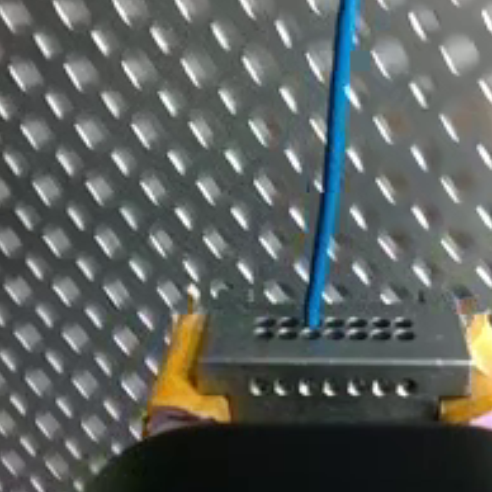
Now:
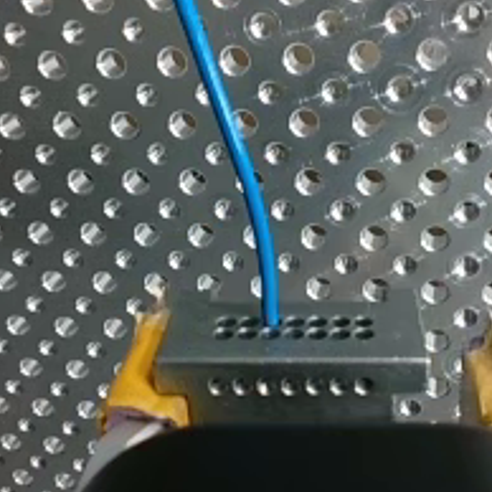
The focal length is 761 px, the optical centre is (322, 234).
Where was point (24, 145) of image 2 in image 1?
[286, 262]
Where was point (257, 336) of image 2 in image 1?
on the gripper
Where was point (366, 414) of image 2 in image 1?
on the gripper
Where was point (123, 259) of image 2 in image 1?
hidden
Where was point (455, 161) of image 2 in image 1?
out of view
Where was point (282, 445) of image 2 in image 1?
on the gripper
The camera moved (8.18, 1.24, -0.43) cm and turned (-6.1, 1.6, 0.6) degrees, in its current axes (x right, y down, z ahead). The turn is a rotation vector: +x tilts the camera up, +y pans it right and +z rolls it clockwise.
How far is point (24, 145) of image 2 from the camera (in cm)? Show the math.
Same point in image 1: (286, 262)
Lens distortion: small
With the camera's turn undone = (286, 262) rotated by (6.1, -1.6, -0.6) degrees = (264, 181)
Disparity in x = 264 - 24 = 240 px
Pixels from centre = 264 - 322 = -58 px
Depth = (focal length × move right - pixels from centre × move ahead) / disparity = (761 × 8.18 - (-58) × (-0.43)) / 240 = (6224.98 - 24.94) / 240 = 6200.04 / 240 = 25.8 cm
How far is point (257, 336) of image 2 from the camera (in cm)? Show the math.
Same point in image 1: it moves with the camera, so can't triangulate
Depth ≈ 12.0 cm
